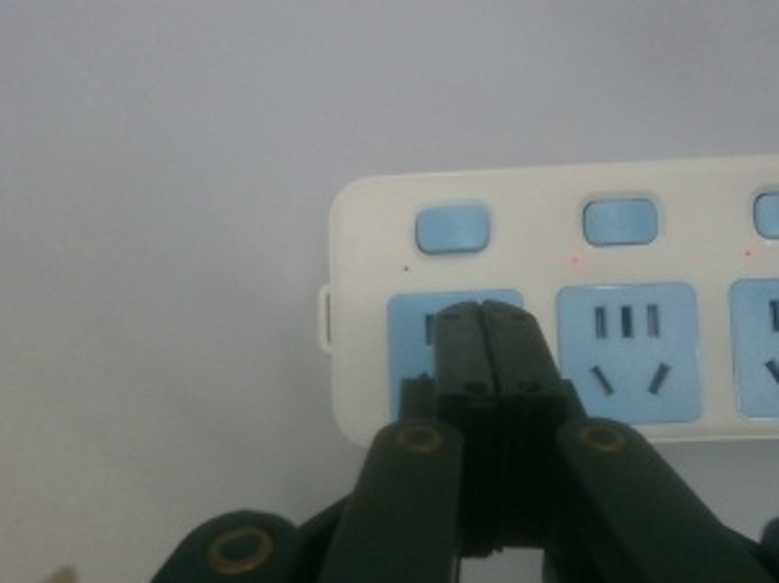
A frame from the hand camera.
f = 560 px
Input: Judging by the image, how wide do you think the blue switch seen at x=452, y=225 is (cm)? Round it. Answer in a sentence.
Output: From the image, the width of the blue switch seen at x=452, y=225 is estimated at 1 cm.
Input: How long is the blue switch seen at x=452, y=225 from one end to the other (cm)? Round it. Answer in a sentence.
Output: The real-world length of the blue switch seen at x=452, y=225 comes to approximately 2 cm.
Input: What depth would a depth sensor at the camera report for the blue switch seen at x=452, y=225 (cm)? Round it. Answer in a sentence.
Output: The camera's distance to the blue switch seen at x=452, y=225 comes out to 14 cm.
